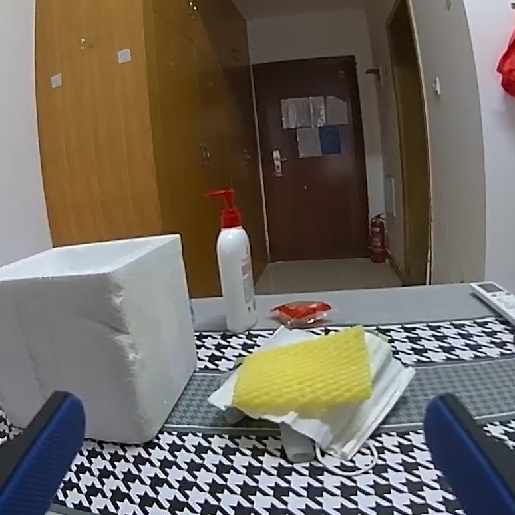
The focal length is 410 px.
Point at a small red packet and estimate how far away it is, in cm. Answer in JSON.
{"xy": [303, 313], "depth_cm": 57.0}
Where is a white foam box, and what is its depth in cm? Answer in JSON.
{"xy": [95, 322], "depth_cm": 31.1}
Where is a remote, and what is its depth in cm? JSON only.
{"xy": [506, 303], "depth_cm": 50.9}
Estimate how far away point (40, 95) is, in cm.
158.1
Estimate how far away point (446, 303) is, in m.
0.592
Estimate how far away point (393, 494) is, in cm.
25.1
